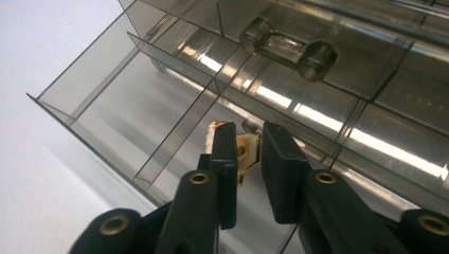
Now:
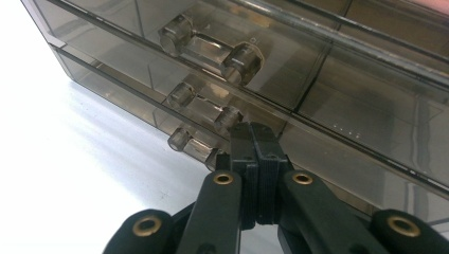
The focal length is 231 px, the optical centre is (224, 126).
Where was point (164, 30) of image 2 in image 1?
[245, 34]
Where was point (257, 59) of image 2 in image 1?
[333, 55]
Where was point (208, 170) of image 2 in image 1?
hidden
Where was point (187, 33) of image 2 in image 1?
[265, 33]
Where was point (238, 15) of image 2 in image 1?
[314, 13]
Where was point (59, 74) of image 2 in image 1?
[149, 66]
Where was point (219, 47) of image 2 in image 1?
[295, 44]
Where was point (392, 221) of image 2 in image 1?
on the gripper
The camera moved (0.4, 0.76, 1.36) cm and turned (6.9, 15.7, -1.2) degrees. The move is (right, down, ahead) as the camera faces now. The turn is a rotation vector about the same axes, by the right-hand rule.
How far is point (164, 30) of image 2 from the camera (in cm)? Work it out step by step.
In image 1: (245, 34)
Lens distortion: small
Without the rotation = (245, 34) rotated by (-6.9, -15.7, 1.2) degrees = (183, 64)
Disparity in y = 64 - 30 = 34 px
Pixels from centre = 64 - 126 = -62 px
Depth = (focal length * move down - pixels from centre * move ahead) / disparity = (231 * 0.76 - (-62) * 1.36) / 34 = (175.56 - (-84.32)) / 34 = 259.88 / 34 = 7.6 cm
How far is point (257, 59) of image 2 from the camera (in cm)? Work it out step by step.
In image 1: (333, 55)
Lens distortion: small
Without the rotation = (333, 55) rotated by (-6.9, -15.7, 1.2) degrees = (262, 91)
Disparity in y = 91 - 59 = 32 px
Pixels from centre = 91 - 126 = -35 px
Depth = (focal length * move down - pixels from centre * move ahead) / disparity = (231 * 0.76 - (-35) * 1.36) / 32 = (175.56 - (-47.6)) / 32 = 223.16 / 32 = 7.0 cm
